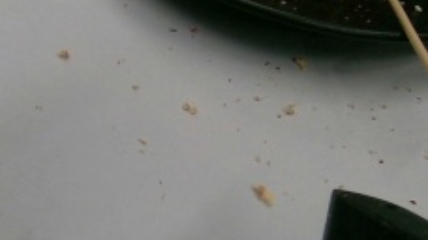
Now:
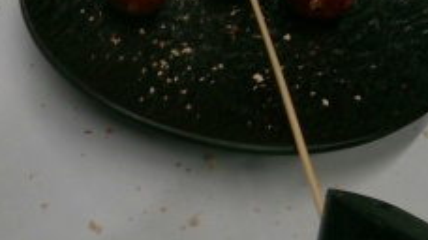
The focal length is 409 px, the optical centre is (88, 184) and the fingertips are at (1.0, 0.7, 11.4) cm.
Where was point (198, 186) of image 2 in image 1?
[288, 82]
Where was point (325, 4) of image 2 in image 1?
out of view
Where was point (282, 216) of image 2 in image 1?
[378, 113]
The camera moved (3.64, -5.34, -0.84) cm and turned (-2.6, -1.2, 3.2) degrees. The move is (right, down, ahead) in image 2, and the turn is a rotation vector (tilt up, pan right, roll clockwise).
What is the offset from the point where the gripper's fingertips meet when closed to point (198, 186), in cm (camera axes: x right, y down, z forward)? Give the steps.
In image 1: (288, 82)
Lens distortion: small
Corrected for the turn = (288, 82) rotated by (2.6, 1.2, -3.2) degrees = (295, 49)
Shift in y = 49 - 186 = -137 px
Pixels from centre = 49 - 184 = -135 px
Depth = (focal length * move down - pixels from centre * move ahead) / shift = (409 * (-5.34) - (-135) * (-0.84)) / (-137) = (-2184.06 - 113.4) / (-137) = -2297.46 / (-137) = 16.8 cm
Right of the camera = (x - centre x) * depth / focal length = (198 - 88) * 16.8 / 409 = 4.5 cm
Down from the camera = (y - centre y) * depth / focal length = (186 - 184) * 16.8 / 409 = 0.1 cm
Offset = (right, down, depth) - fingertips = (4.5, 0.1, 16.8) - (1.0, 0.7, 11.4) = (3.5, -0.6, 5.4) cm
Between the fingers? no
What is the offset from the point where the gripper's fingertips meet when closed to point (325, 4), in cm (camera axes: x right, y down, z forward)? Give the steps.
In image 1: out of view, so can't triangulate
Depth ~ 19.1 cm
Right of the camera ~ 11.2 cm
Down from the camera ~ -8.5 cm
Offset = (right, down, depth) - fingertips = (11.2, -8.5, 19.1) - (1.0, 0.7, 11.4) = (10.2, -9.2, 7.7) cm
Between the fingers? no
